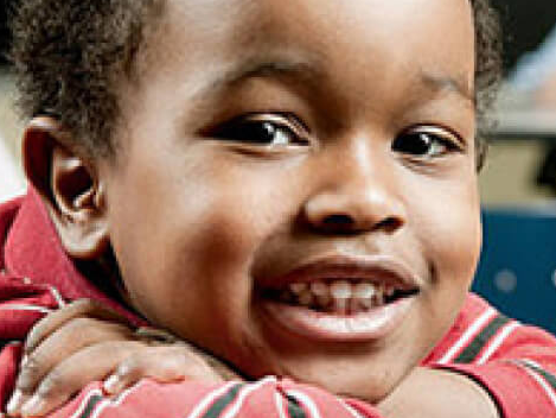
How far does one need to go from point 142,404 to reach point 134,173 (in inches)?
4.8

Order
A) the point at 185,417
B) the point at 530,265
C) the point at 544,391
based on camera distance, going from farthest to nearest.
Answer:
the point at 530,265 > the point at 544,391 > the point at 185,417

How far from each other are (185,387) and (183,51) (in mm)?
149

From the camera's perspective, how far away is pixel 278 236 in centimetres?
65

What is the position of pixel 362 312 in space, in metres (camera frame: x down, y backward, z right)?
(0.05, -0.67, 0.04)

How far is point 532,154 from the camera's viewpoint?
440cm

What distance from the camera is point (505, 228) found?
6.44 ft

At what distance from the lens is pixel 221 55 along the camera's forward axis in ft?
2.13

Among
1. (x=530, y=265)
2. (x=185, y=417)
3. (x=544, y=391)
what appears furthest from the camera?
(x=530, y=265)

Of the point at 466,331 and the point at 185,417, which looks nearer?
the point at 185,417

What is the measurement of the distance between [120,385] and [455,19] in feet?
0.73

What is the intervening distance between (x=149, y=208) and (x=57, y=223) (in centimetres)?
9

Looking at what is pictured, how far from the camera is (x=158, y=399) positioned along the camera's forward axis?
0.61 meters

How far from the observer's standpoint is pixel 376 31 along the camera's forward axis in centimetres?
65

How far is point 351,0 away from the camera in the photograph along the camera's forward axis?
2.11ft

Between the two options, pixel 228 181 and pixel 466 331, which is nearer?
pixel 228 181

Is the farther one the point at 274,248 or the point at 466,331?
the point at 466,331

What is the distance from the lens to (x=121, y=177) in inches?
27.4

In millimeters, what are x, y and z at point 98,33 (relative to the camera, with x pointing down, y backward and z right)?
(-82, -713, -84)

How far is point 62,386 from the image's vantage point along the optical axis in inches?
24.5

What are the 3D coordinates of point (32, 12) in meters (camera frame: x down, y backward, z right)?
(-0.10, -0.78, -0.13)

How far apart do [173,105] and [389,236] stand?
11 cm

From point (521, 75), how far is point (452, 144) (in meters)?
3.43
